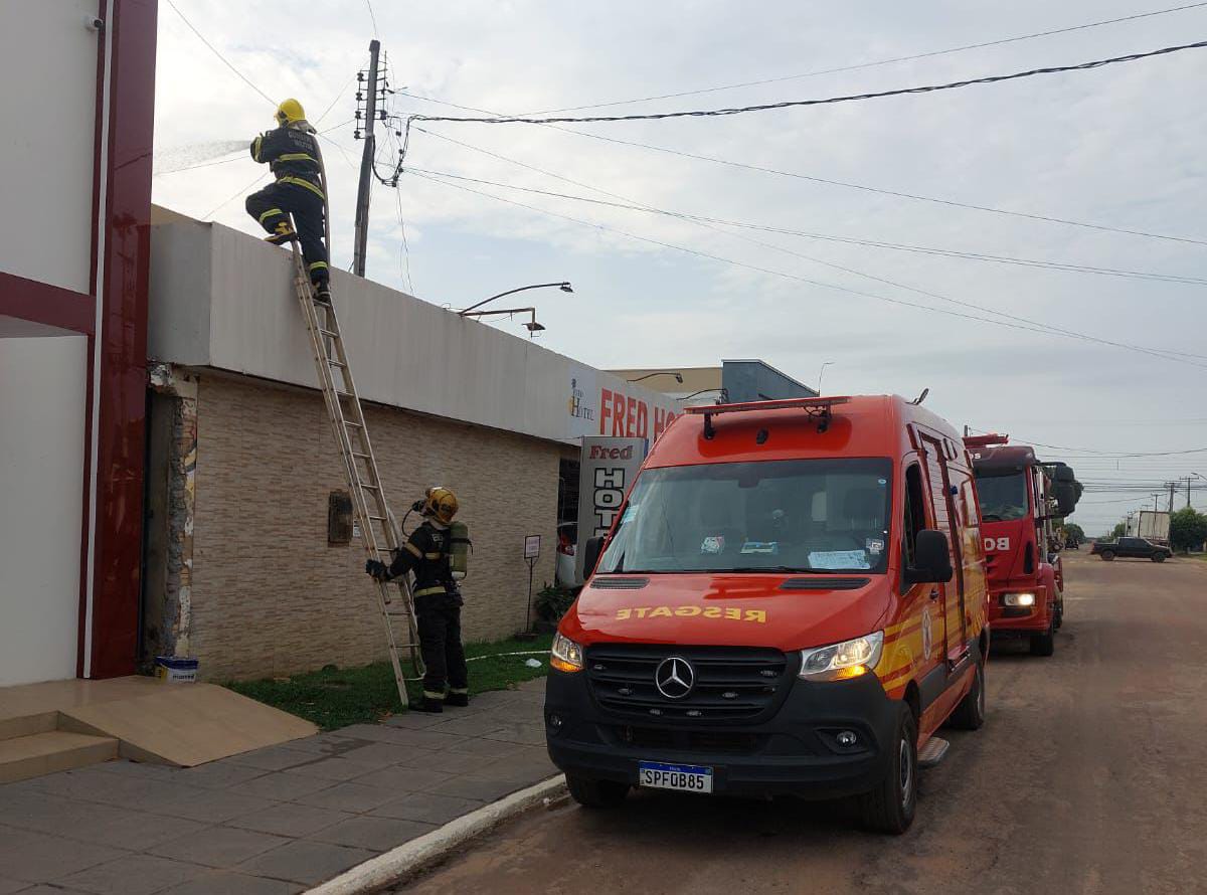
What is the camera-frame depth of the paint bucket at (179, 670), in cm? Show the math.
Opposite edges: (154, 668), (198, 671)
Actual span across the line of sight ~ 37.1 cm
Apparent span = sqrt((198 - 154)**2 + (671 - 668)**2) = 44 px
Focal length ~ 1060 px
Depth = focal length * actual span / apparent span = 1060 * 37.1 / 44 = 893.8 cm
